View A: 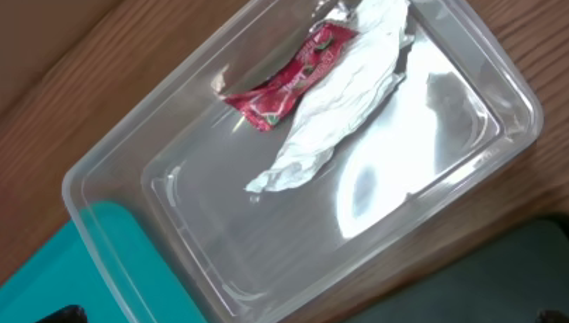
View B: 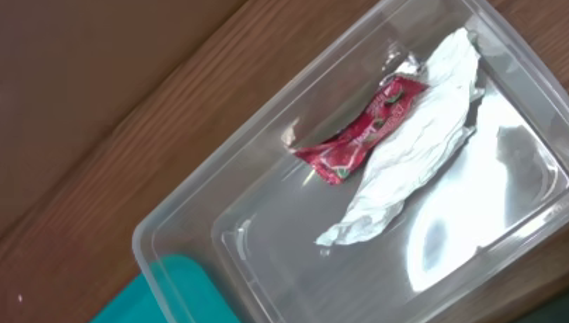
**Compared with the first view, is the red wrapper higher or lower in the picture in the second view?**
Lower

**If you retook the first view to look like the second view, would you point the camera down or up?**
Up

